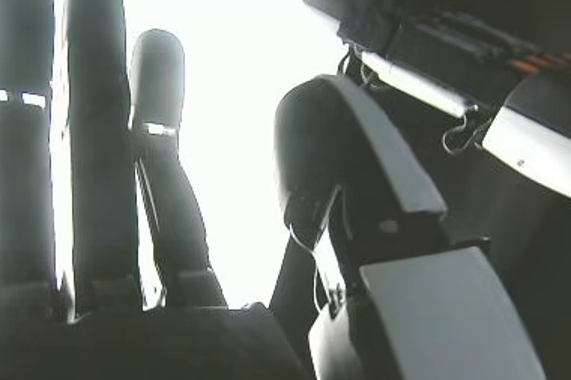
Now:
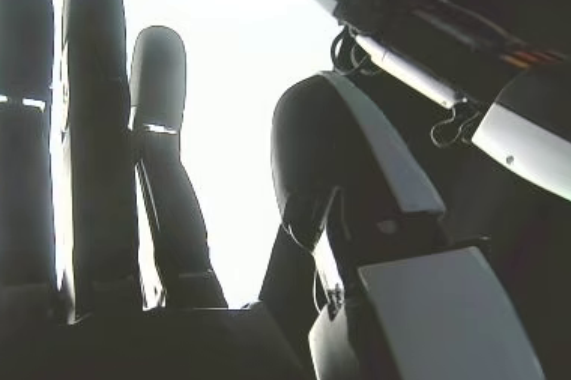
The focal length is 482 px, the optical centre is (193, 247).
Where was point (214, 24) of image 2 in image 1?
[225, 25]
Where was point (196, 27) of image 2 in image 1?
[206, 29]
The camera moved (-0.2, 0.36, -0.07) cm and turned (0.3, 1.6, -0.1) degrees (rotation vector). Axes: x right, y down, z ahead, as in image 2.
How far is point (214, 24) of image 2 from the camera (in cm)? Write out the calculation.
In image 1: (225, 25)
Lens distortion: small
Without the rotation = (225, 25) rotated by (-0.3, -1.6, 0.1) degrees = (212, 28)
Shift in y = 28 - 24 = 4 px, too small to triangulate
Depth by eye ≈ 40.9 cm
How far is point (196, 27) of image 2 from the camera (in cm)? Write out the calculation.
In image 1: (206, 29)
Lens distortion: small
Without the rotation = (206, 29) rotated by (-0.3, -1.6, 0.1) degrees = (193, 32)
Shift in y = 32 - 27 = 5 px, too small to triangulate
Depth by eye ≈ 40.1 cm
